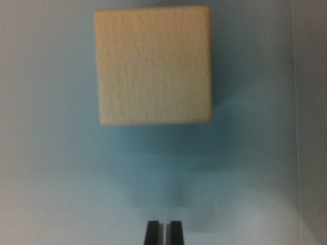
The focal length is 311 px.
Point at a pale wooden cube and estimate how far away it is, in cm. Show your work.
Position in the image: (154, 65)
Opposite edges: (97, 68), (210, 63)
Apparent size = sqrt((210 - 97)^2 + (68 - 63)^2) = 113 px
Real size: about 4.3 cm
Depth = focal length * real size / apparent size = 311 * 4.3 / 113 = 11.8 cm
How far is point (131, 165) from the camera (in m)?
0.165
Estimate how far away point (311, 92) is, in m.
0.161
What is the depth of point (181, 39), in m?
0.118
